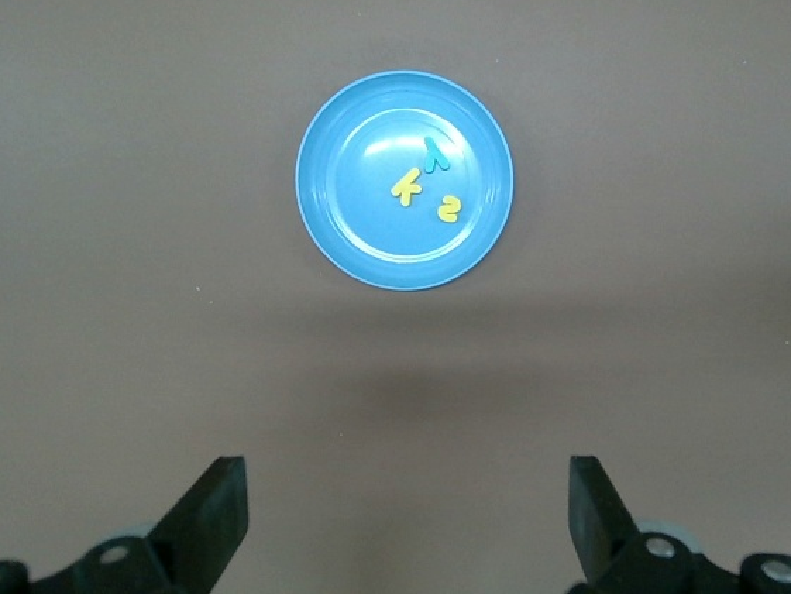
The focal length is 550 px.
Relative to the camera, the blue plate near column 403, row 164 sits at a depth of 20 inches.
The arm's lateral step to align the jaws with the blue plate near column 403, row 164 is 1 inch left.
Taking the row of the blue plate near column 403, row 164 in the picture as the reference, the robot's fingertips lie below it.
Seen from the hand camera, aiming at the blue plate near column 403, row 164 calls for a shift up.
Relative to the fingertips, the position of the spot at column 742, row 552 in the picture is lower.
